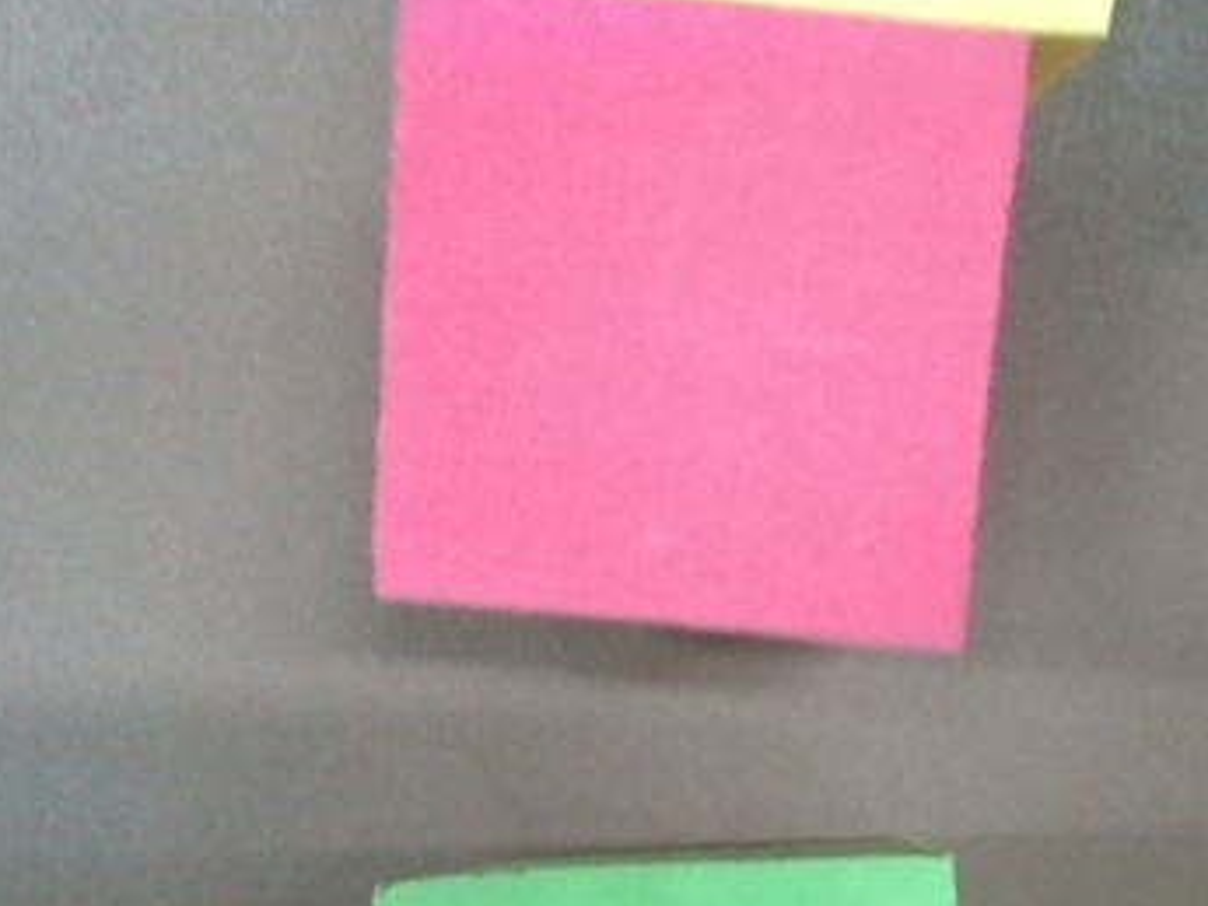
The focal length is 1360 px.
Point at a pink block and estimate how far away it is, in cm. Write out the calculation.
Position in the image: (698, 236)
Endpoints: (655, 621), (717, 5)
Apparent size = √((717 − 655)² + (621 − 5)²) = 619 px
Physical size ≈ 5.5 cm
Depth = focal length × physical size / apparent size = 1360 × 5.5 / 619 = 12.1 cm
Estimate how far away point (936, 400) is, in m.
0.124
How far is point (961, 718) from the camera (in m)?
0.191
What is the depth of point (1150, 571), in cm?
18.7
